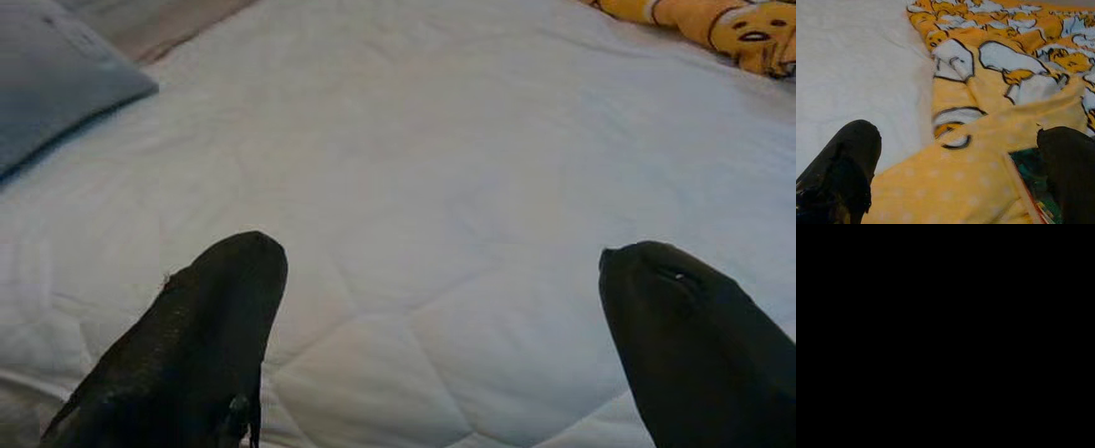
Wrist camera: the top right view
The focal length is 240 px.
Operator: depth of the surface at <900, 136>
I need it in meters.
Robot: 0.38 meters
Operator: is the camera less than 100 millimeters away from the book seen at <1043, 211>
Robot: No
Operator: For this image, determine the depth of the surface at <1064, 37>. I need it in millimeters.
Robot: 802 millimeters
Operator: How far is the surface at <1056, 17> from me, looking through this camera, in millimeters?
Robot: 1019 millimeters
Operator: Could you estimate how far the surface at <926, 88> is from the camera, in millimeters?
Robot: 495 millimeters
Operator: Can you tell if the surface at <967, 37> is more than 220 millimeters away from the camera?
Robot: Yes
